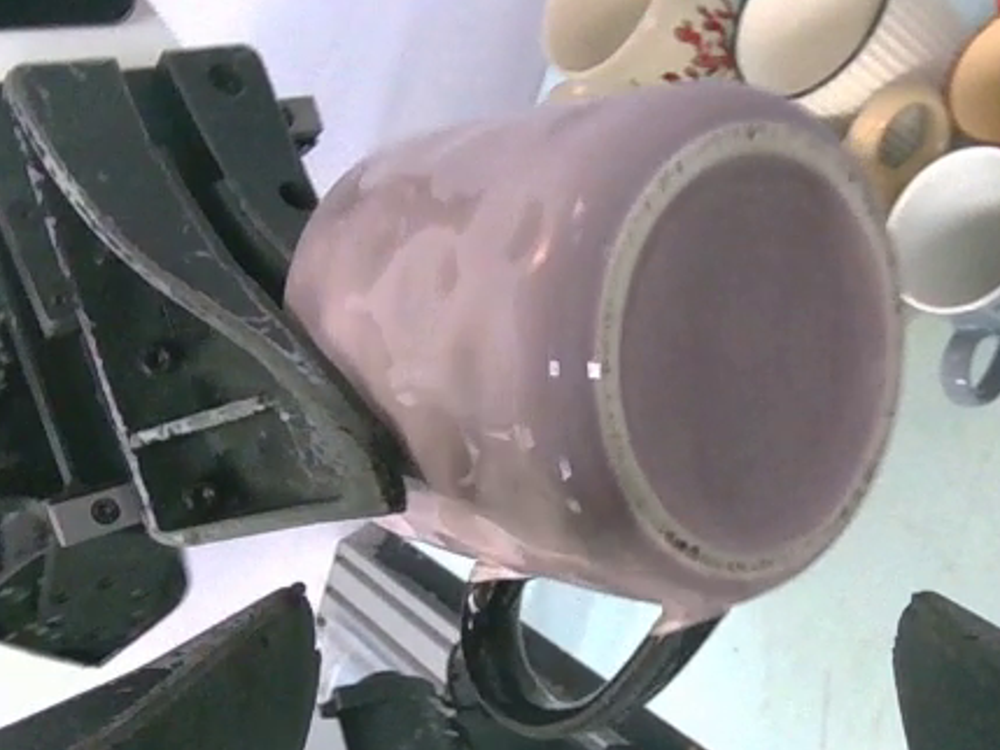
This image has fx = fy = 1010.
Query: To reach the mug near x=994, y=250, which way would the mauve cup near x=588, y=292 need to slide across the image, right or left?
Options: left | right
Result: right
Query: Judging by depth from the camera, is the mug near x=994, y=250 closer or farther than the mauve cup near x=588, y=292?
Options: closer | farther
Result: farther
